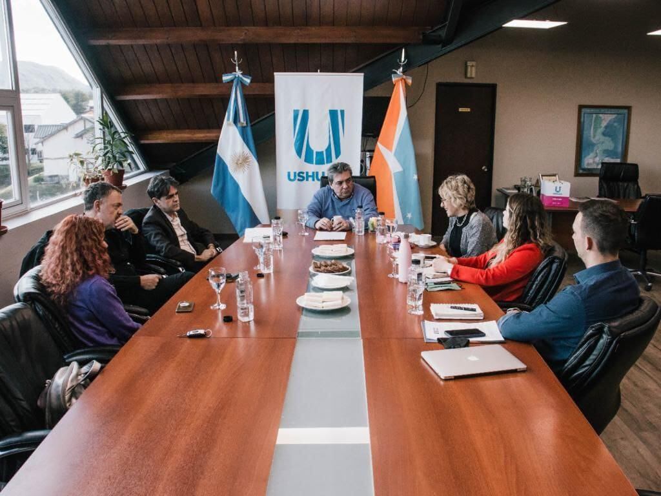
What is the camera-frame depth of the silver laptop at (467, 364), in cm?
156.9
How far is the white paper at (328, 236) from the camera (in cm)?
356.8
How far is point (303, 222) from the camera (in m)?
4.000
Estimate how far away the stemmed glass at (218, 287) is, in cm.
208.6
